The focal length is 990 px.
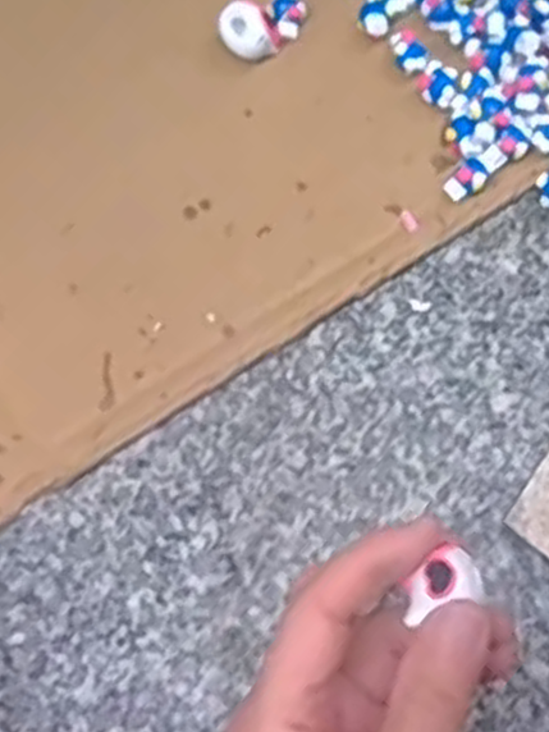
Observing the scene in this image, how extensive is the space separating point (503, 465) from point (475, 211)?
0.109 metres

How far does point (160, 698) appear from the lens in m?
0.371

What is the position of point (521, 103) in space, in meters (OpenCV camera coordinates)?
(0.105, -0.111, 0.415)

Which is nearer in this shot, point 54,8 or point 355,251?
point 355,251

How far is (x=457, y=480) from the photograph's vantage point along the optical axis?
0.383m

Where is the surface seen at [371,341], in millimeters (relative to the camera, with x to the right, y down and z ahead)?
(41, -10, 408)

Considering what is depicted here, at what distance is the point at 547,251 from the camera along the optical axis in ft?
1.352

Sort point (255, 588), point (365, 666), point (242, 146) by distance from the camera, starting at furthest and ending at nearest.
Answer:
point (242, 146) > point (255, 588) > point (365, 666)

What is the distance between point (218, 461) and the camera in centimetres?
39.9

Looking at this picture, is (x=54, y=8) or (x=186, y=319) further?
(x=54, y=8)

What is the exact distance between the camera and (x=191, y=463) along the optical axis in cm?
40.1

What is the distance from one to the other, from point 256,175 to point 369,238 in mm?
59

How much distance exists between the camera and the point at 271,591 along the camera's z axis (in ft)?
1.240

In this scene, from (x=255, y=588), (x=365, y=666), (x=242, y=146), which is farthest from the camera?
(x=242, y=146)

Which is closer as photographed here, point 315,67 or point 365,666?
point 365,666

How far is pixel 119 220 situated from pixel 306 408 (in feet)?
0.385

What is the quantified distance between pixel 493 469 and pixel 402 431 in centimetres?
3.9

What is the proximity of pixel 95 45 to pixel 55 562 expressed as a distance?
236mm

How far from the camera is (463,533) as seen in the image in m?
0.375

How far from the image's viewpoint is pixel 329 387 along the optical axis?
1.324 ft

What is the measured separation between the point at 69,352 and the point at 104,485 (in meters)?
0.058

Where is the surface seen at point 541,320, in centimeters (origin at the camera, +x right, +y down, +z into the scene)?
(11.0, -1.9, 40.1)

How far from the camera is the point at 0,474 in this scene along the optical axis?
40.4cm
